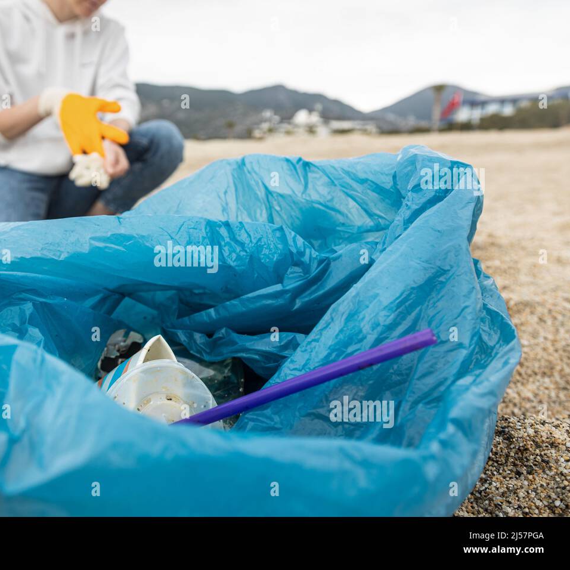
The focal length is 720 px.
Can you tell how far the blue jeans is from the camera? Tell me briefly.
Answer:
Close to 189.3cm.
Estimate the real-world distance between the orange rubber glove near 81,120 and the blue jeans near 69,197. Tell me briefly.
Answer:
Around 34.0cm.
Any idea how far the spot at 315,272 is from the spot at 392,471? Tell me briefly.
Answer:
My estimate is 39.3cm.
Work out how much farther the orange rubber glove near 81,120 lies from the camera than the spot at 39,372 does. Tell me briefly.
Answer:
Roughly 70.0cm.
how far away is the spot at 233,235 from the spot at 39,372
Tell me briefly.
Answer:
~40.8cm
